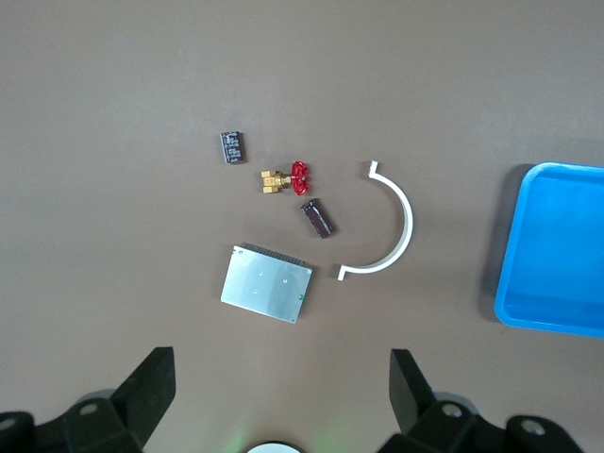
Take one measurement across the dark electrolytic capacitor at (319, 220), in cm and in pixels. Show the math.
Real span ~ 6.1 cm
Edge pixels: (308, 202), (328, 235)
Span in pixels = sqrt((328 - 308)**2 + (235 - 202)**2) = 39 px
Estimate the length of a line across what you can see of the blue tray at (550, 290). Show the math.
Real span ~ 25.9 cm
Edge pixels: (548, 329), (566, 164)
Span in pixels = sqrt((566 - 548)**2 + (329 - 164)**2) = 166 px
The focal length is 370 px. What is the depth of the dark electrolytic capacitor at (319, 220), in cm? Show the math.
Distance = focal length * real span / span in pixels = 370 * 6.1 / 39 = 57.9 cm
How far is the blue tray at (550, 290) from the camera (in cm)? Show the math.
Distance = focal length * real span / span in pixels = 370 * 25.9 / 166 = 57.7 cm
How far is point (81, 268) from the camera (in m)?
0.646
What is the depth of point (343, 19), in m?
0.546
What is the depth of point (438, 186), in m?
0.581
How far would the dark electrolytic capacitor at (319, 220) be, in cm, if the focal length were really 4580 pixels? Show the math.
Distance = focal length * real span / span in pixels = 4580 * 6.1 / 39 = 716.4 cm
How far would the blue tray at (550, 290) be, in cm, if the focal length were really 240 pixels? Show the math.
Distance = focal length * real span / span in pixels = 240 * 25.9 / 166 = 37.4 cm
